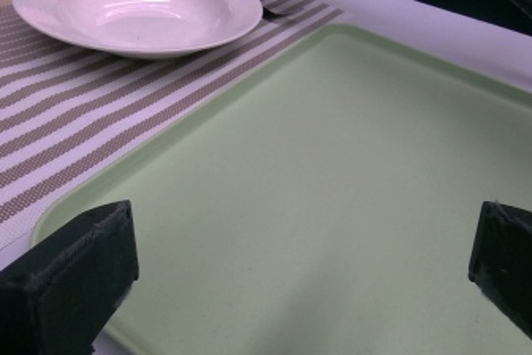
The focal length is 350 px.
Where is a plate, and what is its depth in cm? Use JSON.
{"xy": [152, 29], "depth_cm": 33.1}
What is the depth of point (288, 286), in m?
0.176
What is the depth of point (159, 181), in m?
0.210
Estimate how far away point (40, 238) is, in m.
0.164
